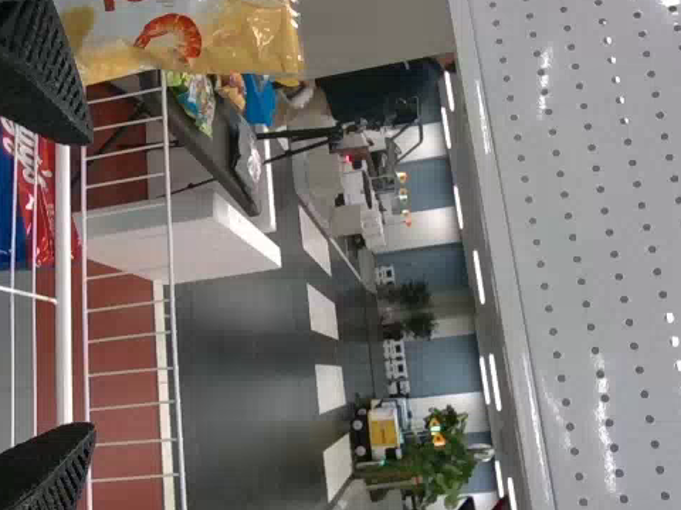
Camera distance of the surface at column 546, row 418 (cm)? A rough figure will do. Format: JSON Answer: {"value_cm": 37}
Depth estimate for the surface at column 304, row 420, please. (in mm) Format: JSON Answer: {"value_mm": 4834}
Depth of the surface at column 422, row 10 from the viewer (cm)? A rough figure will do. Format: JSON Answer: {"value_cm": 217}
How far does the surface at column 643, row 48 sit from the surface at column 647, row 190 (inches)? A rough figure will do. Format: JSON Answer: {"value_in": 4}
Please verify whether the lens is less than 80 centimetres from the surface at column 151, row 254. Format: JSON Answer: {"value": false}
